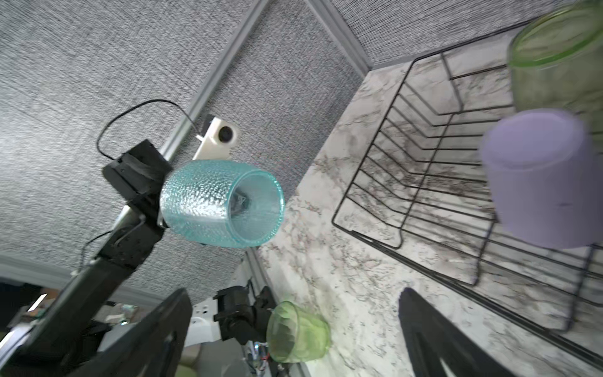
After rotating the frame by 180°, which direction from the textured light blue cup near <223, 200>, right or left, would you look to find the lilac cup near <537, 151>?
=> left
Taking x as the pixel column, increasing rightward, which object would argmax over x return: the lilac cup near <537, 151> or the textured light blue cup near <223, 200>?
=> the lilac cup
